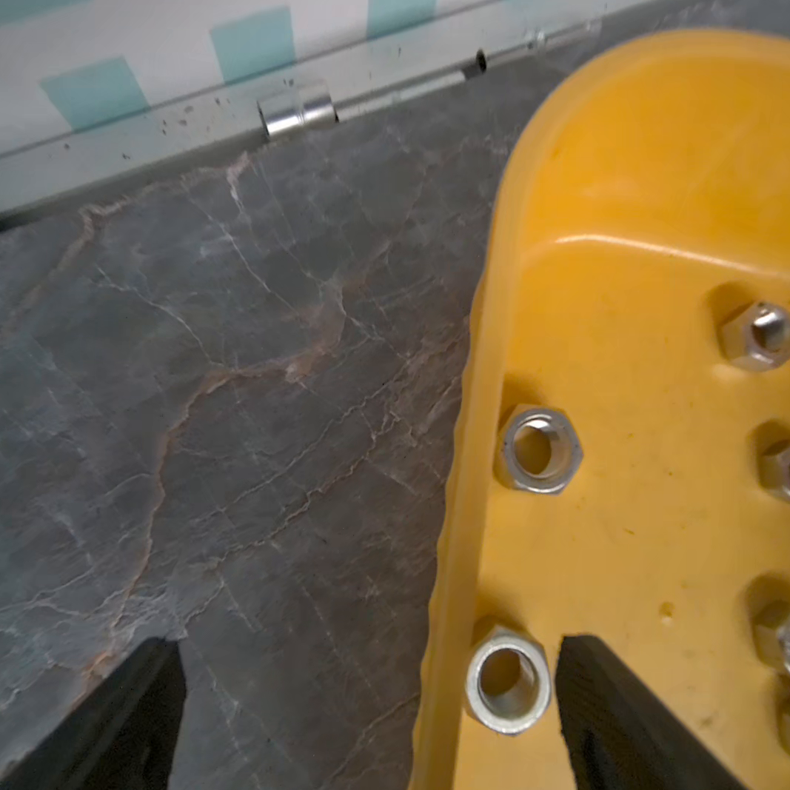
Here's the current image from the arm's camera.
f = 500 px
Query: Which side should the gripper move toward to increase its distance from the domed silver nut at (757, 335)?
Result: left
Query: As seen in this image, should the gripper go down or up to get clear of the shallow yellow-orange plastic tray at (728, 169)?
Result: down
Query: is the shallow yellow-orange plastic tray at (728, 169) on the left or right of the robot's hand in this shot?
Result: right
Query: To reach the domed silver nut, which vertical direction in the picture must the shallow yellow-orange plastic tray at (728, 169) travel?
Result: down
